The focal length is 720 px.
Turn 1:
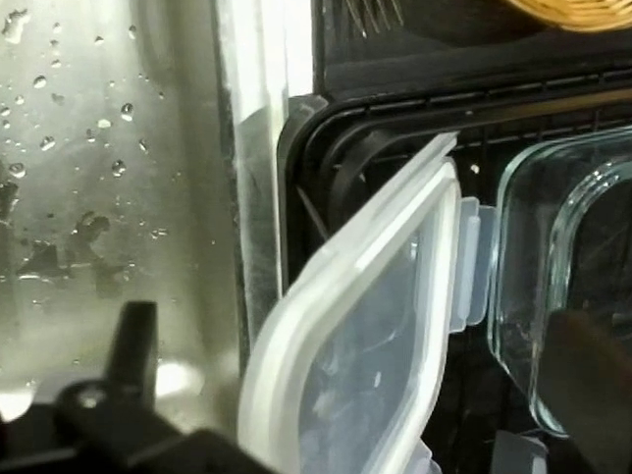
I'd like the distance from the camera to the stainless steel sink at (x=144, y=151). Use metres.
Roughly 0.448 m from the viewpoint.
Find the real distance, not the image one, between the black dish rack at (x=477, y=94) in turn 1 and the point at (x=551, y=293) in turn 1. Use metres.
I'd say 0.089 m.
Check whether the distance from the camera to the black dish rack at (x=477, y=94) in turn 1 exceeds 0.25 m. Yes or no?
yes
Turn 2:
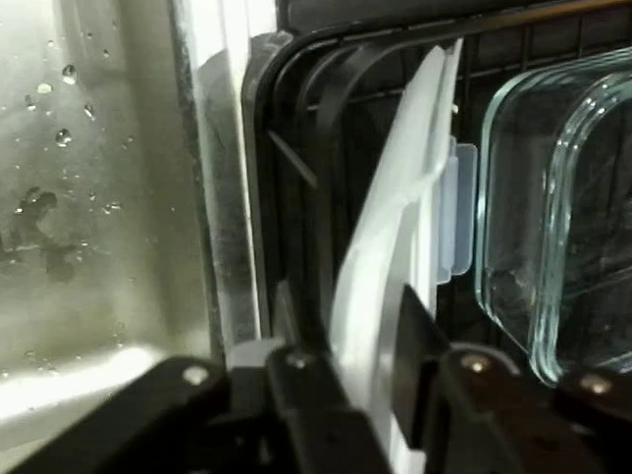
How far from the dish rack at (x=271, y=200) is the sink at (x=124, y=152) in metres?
0.178 m or so.
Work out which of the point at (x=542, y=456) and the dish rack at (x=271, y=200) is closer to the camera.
The point at (x=542, y=456).
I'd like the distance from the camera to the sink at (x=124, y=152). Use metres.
Around 0.423 m.
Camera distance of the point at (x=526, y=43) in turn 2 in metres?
Roughly 0.302 m.
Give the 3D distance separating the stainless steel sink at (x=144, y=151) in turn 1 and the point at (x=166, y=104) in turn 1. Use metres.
Somewhere around 0.034 m.
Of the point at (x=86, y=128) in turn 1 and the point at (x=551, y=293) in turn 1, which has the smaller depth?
The point at (x=551, y=293) in turn 1 is in front.
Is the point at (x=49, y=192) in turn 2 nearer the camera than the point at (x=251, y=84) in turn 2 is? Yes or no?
no
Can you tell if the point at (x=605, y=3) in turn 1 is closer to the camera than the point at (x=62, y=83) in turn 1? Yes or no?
yes
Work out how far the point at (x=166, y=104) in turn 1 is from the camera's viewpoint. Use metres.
About 0.437 m.
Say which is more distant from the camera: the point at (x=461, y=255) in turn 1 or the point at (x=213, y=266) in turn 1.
It's the point at (x=213, y=266) in turn 1.
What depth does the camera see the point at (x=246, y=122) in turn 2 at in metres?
Roughly 0.275 m.
